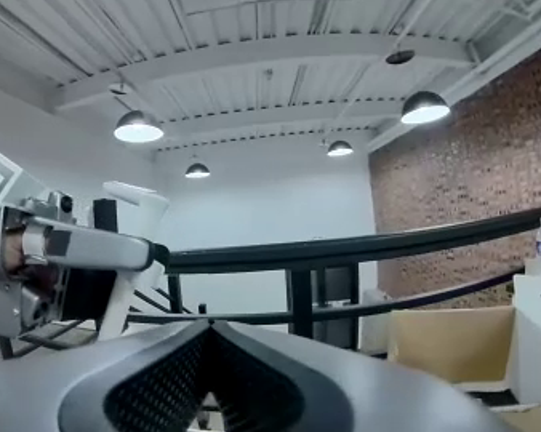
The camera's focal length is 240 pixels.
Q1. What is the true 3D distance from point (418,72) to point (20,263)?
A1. About 471.5 centimeters apart.

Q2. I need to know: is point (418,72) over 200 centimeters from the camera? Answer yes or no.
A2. Yes.

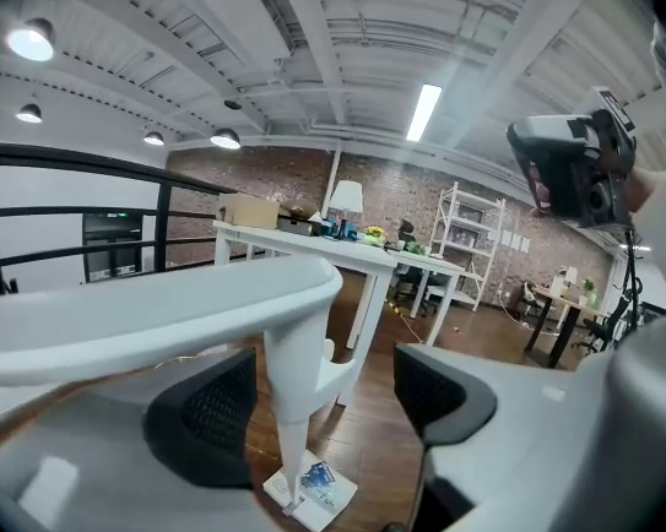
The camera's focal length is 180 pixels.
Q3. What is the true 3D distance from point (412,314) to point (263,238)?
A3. About 207.7 centimeters apart.

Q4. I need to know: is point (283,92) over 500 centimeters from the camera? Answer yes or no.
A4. No.

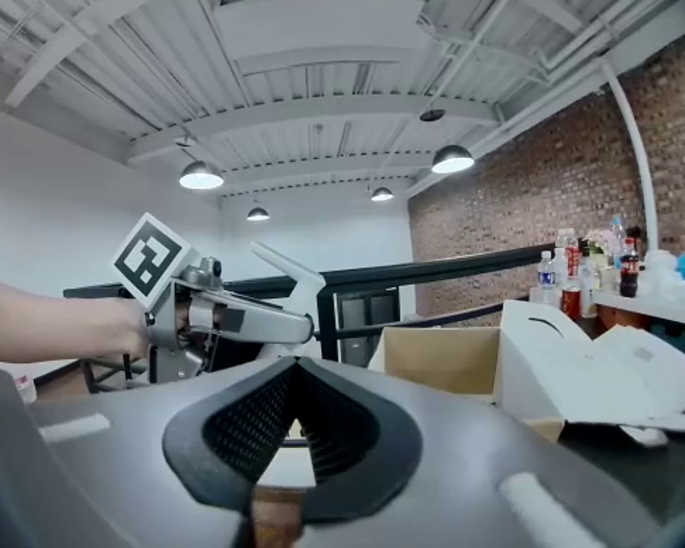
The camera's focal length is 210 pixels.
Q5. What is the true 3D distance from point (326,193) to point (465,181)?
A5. About 327.1 centimeters apart.

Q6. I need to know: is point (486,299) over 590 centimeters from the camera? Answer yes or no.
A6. No.

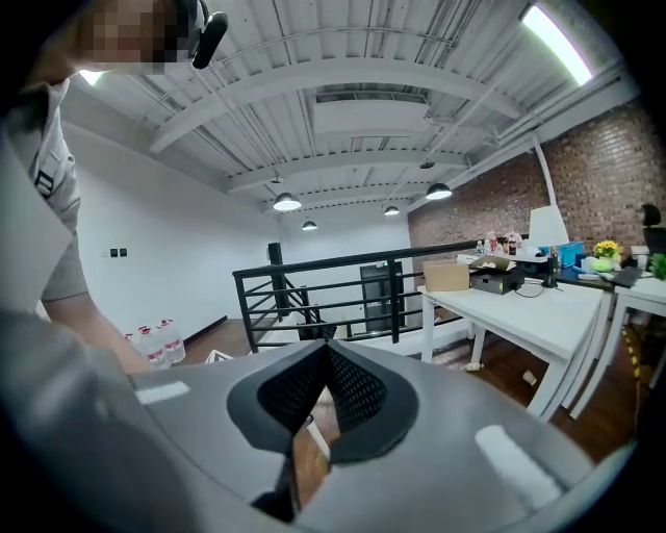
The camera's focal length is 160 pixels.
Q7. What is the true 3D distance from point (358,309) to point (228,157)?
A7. About 645.3 centimeters apart.

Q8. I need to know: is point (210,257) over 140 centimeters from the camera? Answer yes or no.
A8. Yes.

